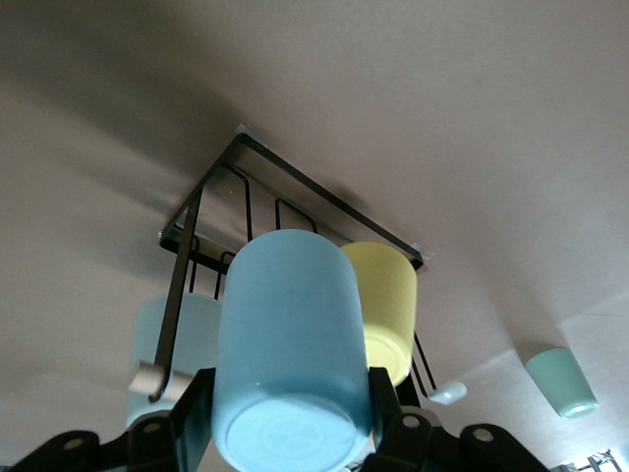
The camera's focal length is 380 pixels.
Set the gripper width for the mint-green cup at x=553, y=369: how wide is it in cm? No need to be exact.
6
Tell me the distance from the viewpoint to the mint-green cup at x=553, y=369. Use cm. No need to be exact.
56
